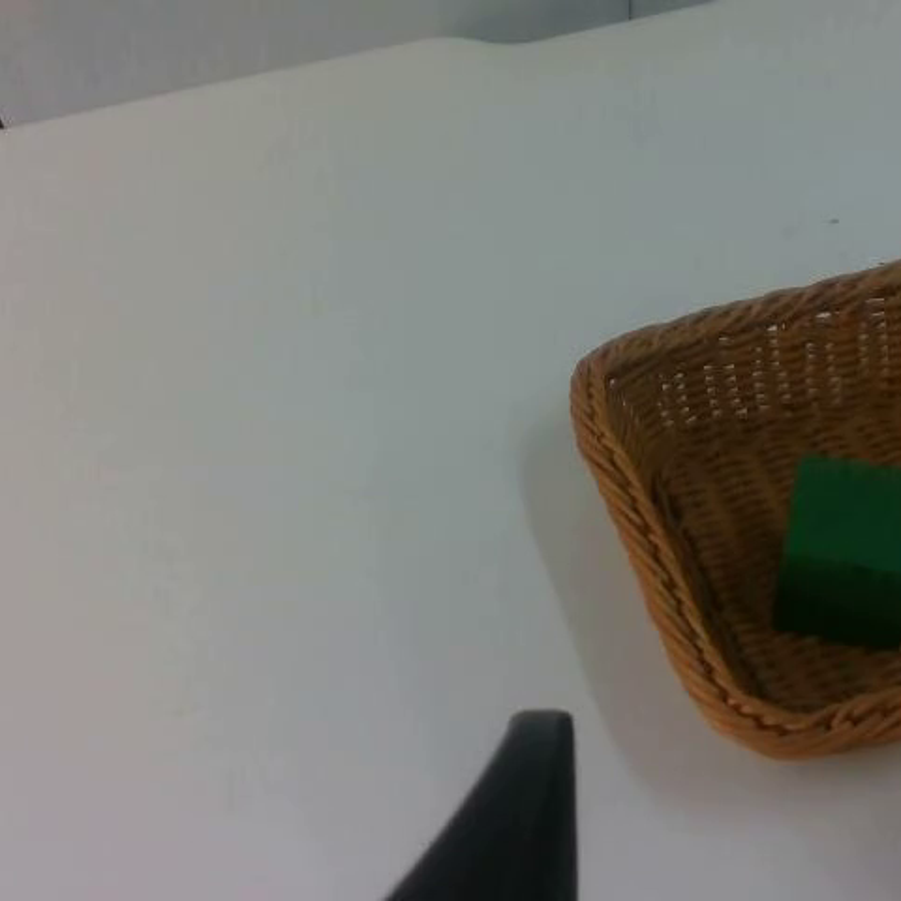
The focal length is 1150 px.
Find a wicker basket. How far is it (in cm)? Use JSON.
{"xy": [888, 365], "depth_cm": 50.7}
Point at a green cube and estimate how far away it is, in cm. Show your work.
Position in the image: (851, 580)
Endpoints: (842, 643), (868, 465)
Size in pixels = sqrt((868 - 842)^2 + (643 - 465)^2) = 180 px
Physical size ≈ 6.7 cm
Depth = focal length * physical size / size in pixels = 1150 * 6.7 / 180 = 42.8 cm
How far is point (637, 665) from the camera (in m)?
0.44
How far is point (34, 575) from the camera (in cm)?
47.5
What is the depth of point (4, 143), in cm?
67.2
